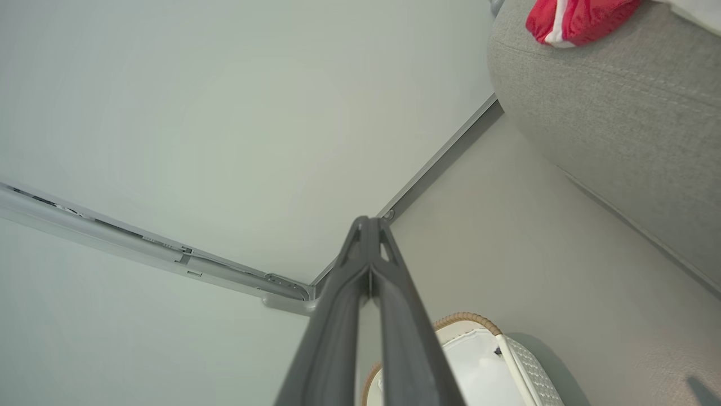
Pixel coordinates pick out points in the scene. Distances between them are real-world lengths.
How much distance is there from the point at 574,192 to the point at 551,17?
380mm

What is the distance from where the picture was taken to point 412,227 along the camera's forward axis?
811 mm

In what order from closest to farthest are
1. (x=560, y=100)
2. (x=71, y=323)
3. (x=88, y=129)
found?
(x=560, y=100) → (x=71, y=323) → (x=88, y=129)

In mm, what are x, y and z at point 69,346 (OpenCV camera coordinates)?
(-542, 270, 480)

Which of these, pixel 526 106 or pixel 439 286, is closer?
pixel 526 106

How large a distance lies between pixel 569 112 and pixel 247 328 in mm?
810

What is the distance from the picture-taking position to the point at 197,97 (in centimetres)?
58.1

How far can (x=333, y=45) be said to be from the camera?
563mm

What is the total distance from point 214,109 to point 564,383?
803 millimetres

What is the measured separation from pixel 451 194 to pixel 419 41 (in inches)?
14.93

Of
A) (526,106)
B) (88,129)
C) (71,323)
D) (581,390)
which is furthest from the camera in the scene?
(88,129)

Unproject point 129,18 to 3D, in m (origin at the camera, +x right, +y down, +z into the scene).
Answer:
(-0.419, -0.332, 0.477)

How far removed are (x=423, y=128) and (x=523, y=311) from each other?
45.2cm

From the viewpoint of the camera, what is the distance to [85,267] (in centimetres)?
58.0

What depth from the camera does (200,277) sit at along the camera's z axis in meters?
0.742

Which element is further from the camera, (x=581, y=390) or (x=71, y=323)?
(x=71, y=323)

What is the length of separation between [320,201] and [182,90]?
1.351ft

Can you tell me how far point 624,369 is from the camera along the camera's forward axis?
340 mm

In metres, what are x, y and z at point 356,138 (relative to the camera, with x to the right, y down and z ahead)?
(-0.008, -0.158, 0.690)

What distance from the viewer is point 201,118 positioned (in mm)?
610

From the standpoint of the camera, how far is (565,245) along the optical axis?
18.37 inches

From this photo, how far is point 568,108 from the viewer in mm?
242

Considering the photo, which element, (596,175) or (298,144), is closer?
(596,175)
